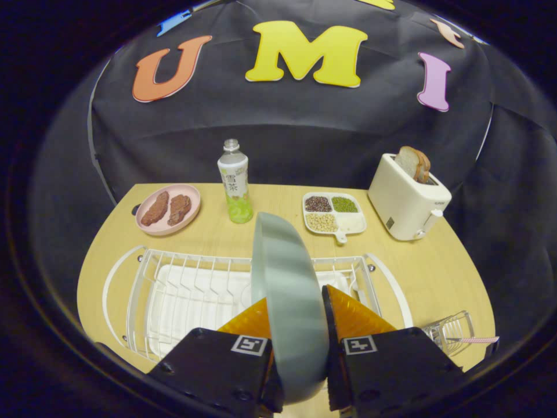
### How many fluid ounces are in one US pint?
16 fluid ounces

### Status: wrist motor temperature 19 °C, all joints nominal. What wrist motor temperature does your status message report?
The wrist motor temperature is 19 °C.

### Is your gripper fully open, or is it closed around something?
It is closed around a pale, rounded piece of dishware.

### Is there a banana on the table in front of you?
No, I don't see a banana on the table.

### Distance of the surface at <451, 201> relative to the drink bottle at <235, 183>?
about 98.9 centimeters

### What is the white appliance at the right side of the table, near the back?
A toaster with bread in it

### What's the camera depth reading for the wooden table at <433, 273>?
about 30.0 centimeters

### If I'm looking through this camera, how far away is the surface at <427, 242>?
about 38.2 centimeters

